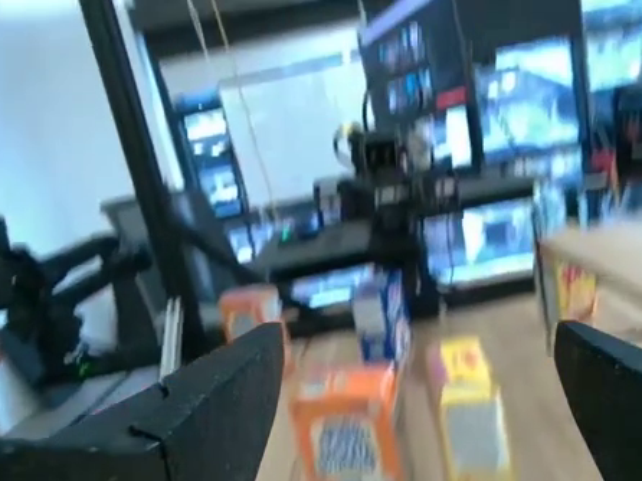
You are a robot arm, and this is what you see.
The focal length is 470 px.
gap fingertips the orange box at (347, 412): 236 millimeters
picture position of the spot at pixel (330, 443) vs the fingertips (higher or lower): lower
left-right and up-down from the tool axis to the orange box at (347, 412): 34 millimeters left / 159 millimeters down
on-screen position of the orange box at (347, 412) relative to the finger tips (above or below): below
